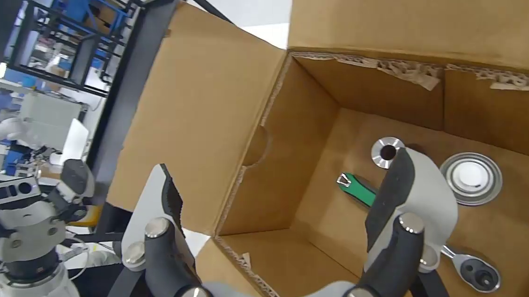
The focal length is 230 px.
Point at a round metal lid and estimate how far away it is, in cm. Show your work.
Location: (471, 178)
Edge pixels: (461, 153), (487, 202)
Span in the image = √((487 - 461)² + (202 - 153)²) = 55 px
Physical span ≈ 5.9 cm
Distance from the camera = focal length × physical span / span in the image = 230 × 5.9 / 55 = 24.7 cm
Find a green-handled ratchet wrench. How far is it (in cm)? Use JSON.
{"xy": [361, 189], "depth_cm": 30.5}
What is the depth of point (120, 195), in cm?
23.1
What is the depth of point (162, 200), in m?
0.093
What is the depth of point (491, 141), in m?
0.241
